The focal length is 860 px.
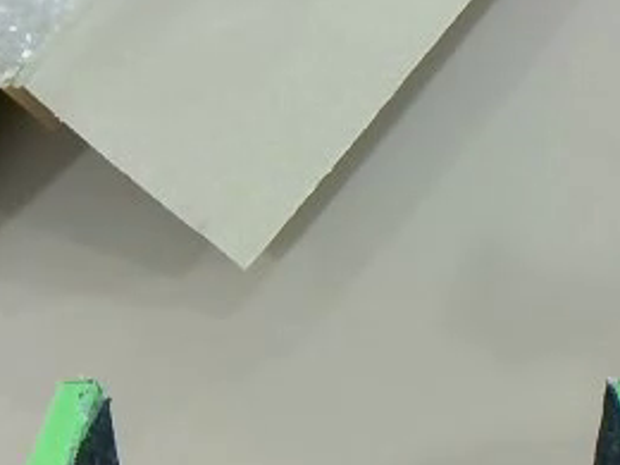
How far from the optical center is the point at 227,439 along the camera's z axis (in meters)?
0.41

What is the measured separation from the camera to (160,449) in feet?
1.33

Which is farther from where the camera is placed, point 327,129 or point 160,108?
point 327,129

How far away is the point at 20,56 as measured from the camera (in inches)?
15.74

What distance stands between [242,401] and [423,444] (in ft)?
0.30

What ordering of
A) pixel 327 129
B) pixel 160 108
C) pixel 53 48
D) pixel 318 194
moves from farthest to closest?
pixel 318 194, pixel 327 129, pixel 160 108, pixel 53 48

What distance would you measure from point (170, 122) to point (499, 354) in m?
0.20

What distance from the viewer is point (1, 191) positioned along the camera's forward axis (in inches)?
16.04

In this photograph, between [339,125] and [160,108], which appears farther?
[339,125]

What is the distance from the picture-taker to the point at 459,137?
16.62 inches

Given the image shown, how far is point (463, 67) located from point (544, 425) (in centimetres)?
18.6

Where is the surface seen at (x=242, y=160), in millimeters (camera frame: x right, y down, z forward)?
(-29, -30, 370)

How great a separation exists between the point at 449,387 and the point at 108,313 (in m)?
0.17

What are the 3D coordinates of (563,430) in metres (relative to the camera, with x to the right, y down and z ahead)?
(0.127, 0.102, 0.417)

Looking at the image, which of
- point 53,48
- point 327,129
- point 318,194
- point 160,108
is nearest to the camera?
point 53,48

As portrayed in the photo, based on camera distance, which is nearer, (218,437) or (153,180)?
(153,180)

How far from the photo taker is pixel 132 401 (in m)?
0.41

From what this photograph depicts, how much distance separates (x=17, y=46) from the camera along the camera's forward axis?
40.0 cm

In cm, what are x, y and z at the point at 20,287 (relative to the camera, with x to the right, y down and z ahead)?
(-14.2, 2.7, 40.5)

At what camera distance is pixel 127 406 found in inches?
15.97

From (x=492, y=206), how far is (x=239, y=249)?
13.0cm

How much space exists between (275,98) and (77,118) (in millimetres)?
88

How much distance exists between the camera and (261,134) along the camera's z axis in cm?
37.2
